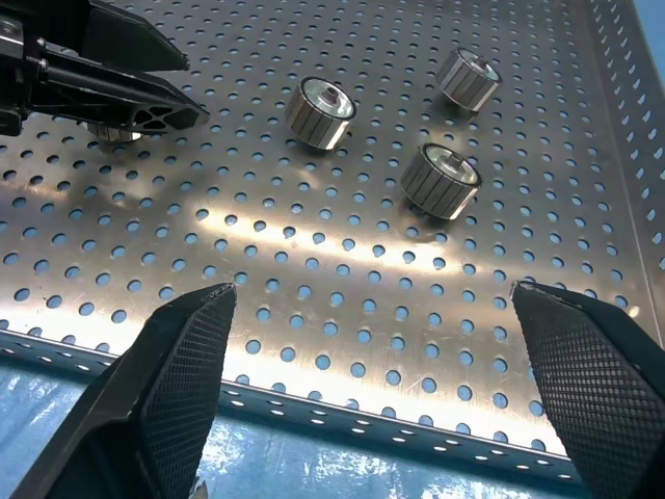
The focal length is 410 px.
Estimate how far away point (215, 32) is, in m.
0.293
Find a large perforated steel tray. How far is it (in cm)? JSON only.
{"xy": [375, 309], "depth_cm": 18.8}
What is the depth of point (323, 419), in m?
0.153
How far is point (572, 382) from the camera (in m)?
0.079
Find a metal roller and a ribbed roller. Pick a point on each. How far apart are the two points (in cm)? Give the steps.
Metal roller: pixel (440, 181), depth ≈ 19.5 cm
Ribbed roller: pixel (468, 78), depth ≈ 25.3 cm
Offset across the image ≈ 8.1 cm
Depth offset = 25.3 − 19.5 = 5.8 cm
Straight-line distance = √(offset across the image² + depth offset²) = √(8.1² + 5.8²) = 10.0 cm
